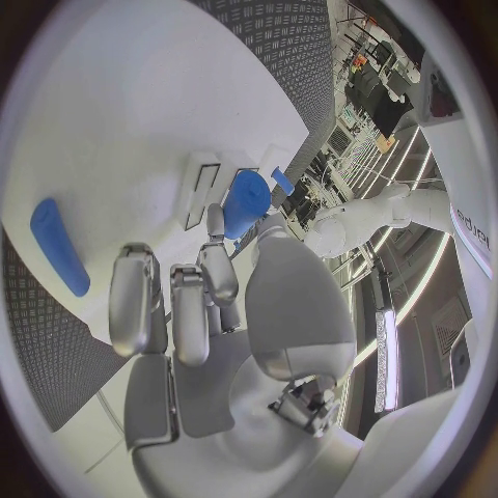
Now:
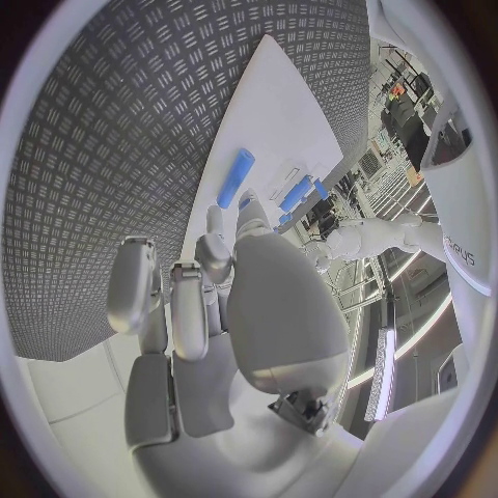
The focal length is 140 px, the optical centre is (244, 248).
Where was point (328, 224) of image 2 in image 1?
[305, 210]
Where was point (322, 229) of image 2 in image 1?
[300, 217]
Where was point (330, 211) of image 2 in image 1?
[305, 197]
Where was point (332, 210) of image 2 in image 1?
[307, 195]
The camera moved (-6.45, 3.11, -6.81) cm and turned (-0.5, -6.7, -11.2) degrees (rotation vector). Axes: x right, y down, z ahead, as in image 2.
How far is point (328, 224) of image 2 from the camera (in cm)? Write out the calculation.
Match in image 1: (305, 210)
Lens distortion: too large to triangulate
Depth ≈ 169.4 cm
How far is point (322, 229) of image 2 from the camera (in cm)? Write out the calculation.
Match in image 1: (300, 217)
Lens distortion: too large to triangulate
Depth ≈ 179.1 cm
